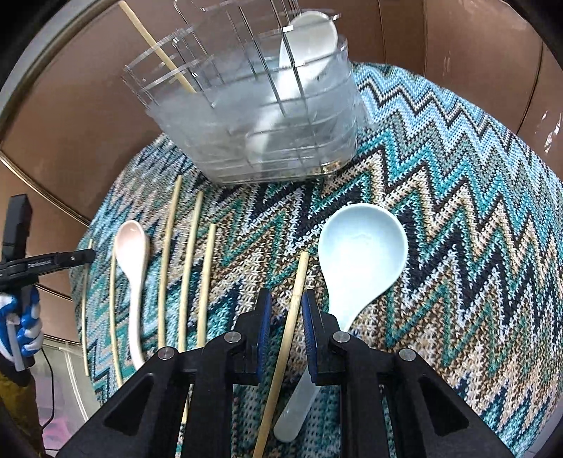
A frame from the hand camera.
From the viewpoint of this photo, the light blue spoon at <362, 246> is 0.116 m away.
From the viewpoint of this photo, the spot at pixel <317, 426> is 0.092 m away.
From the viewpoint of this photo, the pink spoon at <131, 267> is 0.165 m away.
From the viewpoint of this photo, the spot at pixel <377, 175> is 0.149 m away.
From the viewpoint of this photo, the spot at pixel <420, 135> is 0.153 m away.
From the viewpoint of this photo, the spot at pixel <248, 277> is 0.142 m away.
